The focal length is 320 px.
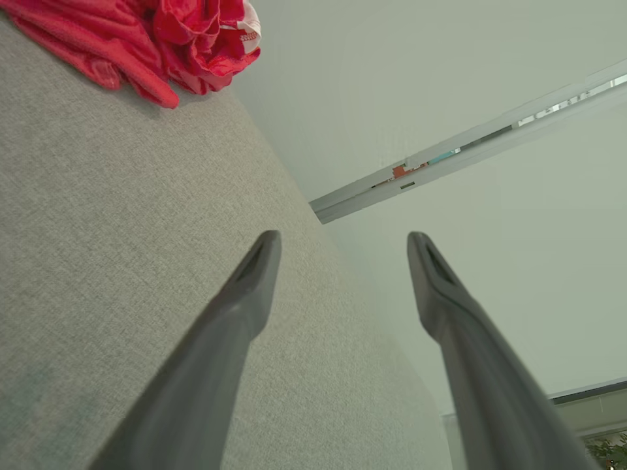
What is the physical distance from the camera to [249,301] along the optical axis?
0.261 feet

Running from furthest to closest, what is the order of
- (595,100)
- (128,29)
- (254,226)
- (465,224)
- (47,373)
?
1. (465,224)
2. (595,100)
3. (254,226)
4. (128,29)
5. (47,373)

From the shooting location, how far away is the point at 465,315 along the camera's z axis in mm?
73

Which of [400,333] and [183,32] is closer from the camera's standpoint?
[183,32]

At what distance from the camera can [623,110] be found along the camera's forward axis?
58.7 cm

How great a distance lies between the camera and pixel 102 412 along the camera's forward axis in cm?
16.1

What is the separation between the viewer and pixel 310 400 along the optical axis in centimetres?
29.5

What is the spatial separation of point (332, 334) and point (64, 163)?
0.973 feet

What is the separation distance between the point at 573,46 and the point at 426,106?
0.282 metres

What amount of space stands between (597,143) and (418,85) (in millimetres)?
415

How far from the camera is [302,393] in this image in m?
0.289

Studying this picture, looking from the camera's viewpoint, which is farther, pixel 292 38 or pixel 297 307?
pixel 292 38

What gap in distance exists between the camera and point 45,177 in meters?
0.172

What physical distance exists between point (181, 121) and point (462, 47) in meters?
0.559

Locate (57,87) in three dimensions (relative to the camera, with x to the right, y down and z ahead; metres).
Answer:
(-0.155, -0.089, 0.194)

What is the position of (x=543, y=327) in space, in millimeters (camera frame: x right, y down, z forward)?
(696, 281, 918)

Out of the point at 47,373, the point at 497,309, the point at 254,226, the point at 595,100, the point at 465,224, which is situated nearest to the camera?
the point at 47,373

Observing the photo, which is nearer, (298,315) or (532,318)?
(298,315)

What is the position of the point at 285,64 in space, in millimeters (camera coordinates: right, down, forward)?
(-56, -352, 645)

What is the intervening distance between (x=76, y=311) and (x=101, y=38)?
0.568 feet

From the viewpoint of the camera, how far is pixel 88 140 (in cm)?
20.1

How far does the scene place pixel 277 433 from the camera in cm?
24.8

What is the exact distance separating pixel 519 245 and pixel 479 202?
6.82 inches
